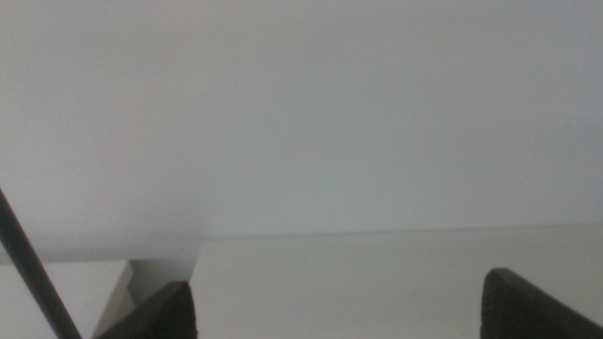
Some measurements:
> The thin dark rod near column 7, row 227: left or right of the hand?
left
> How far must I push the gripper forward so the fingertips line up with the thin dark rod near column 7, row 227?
approx. 0.215 metres
